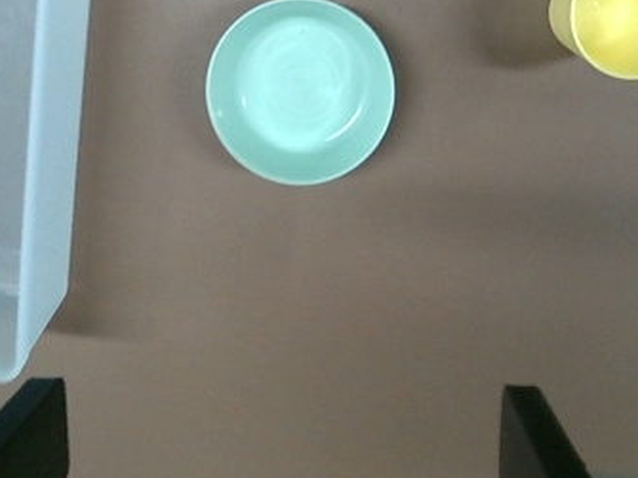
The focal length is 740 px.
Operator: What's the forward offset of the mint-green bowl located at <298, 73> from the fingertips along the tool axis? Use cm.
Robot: 35
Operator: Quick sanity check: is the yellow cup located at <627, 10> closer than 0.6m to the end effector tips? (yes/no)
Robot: Yes.
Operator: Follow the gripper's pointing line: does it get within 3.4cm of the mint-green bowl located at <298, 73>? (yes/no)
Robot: No.
